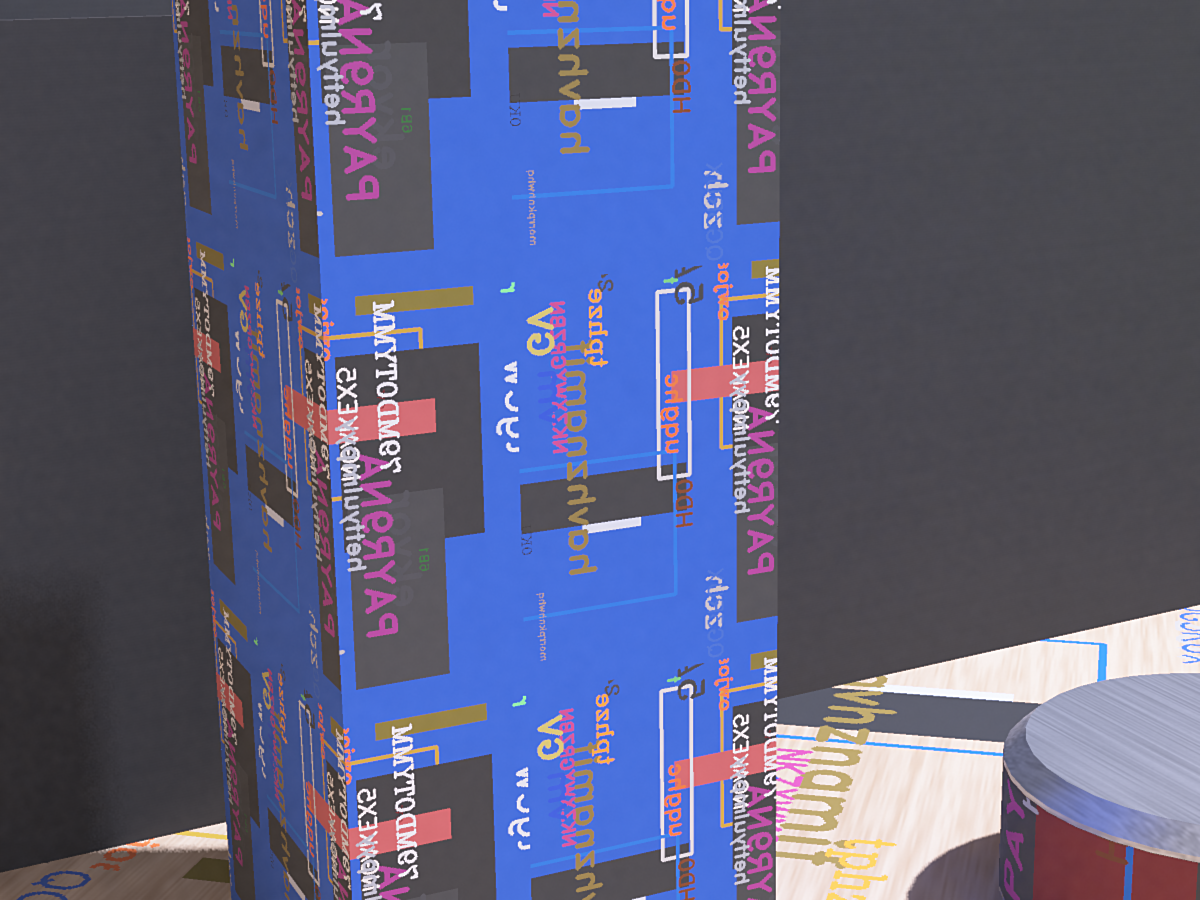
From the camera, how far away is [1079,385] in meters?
0.52

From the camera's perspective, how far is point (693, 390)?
1.009 feet

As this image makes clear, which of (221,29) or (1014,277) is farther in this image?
(1014,277)

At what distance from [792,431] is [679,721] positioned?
6.53 inches

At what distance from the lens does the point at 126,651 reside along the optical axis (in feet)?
1.33

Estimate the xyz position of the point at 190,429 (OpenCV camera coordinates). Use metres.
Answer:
(-0.084, -0.004, 0.402)

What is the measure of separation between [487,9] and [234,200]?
0.06m

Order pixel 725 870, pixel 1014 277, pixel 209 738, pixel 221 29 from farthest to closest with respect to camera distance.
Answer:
pixel 1014 277 > pixel 209 738 > pixel 725 870 > pixel 221 29

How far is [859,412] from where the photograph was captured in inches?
19.01

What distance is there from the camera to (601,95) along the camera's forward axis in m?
0.29

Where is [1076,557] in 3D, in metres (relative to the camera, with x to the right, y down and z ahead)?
(0.128, 0.029, 0.528)

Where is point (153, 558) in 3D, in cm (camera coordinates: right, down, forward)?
(-9.2, 2.2, 40.3)

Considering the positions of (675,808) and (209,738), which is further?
(209,738)

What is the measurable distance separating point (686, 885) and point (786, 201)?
189 mm

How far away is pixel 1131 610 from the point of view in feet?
1.78

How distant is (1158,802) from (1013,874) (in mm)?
36

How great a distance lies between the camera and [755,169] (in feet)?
1.00

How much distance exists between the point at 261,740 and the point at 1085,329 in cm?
26.6

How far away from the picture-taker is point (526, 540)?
30.0 cm

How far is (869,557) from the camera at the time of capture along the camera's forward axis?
1.620 feet

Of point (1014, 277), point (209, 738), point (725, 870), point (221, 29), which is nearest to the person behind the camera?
point (221, 29)

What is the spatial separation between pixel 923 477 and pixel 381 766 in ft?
0.77
